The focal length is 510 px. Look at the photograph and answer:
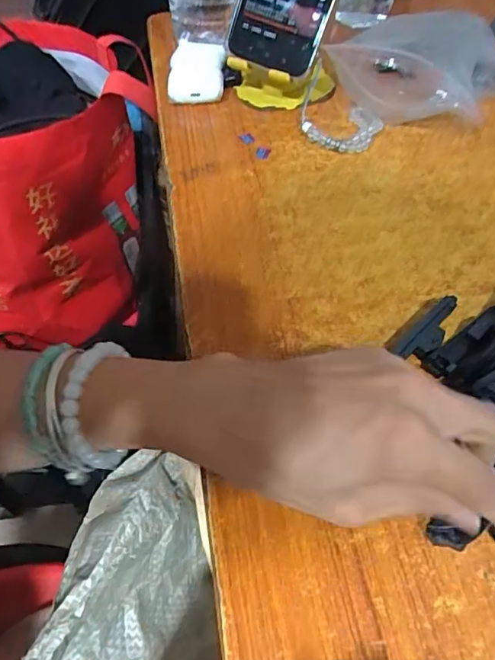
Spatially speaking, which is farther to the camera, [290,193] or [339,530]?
[290,193]

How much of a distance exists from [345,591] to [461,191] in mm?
298

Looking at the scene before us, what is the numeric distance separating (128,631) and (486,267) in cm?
31.9

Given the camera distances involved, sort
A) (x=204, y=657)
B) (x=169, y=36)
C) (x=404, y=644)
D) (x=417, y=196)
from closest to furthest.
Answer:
(x=404, y=644) < (x=204, y=657) < (x=417, y=196) < (x=169, y=36)

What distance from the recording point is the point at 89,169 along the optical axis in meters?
0.546

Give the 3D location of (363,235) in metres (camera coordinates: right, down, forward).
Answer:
(0.081, -0.066, 0.355)

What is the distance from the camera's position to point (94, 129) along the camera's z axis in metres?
0.511

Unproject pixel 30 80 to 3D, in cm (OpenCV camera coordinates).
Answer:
(-24.0, -27.7, 57.0)

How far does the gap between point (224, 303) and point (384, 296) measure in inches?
3.99

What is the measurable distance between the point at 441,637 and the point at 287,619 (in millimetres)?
63

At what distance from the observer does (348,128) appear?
0.438 metres

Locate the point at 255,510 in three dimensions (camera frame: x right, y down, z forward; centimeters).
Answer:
(0.4, 8.5, 24.1)

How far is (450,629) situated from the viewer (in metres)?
0.208

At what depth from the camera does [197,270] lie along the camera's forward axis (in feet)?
1.093

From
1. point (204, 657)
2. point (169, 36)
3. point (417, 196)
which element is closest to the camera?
point (204, 657)

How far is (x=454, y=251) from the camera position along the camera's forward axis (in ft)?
1.131

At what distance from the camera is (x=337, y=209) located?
37.6 cm

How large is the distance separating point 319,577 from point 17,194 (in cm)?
44.1

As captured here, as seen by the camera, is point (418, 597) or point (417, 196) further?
point (417, 196)

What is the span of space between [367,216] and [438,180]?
7.4 cm

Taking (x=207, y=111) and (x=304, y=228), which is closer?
(x=304, y=228)

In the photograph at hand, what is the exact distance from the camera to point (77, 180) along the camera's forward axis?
1.781ft

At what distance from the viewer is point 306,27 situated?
426mm
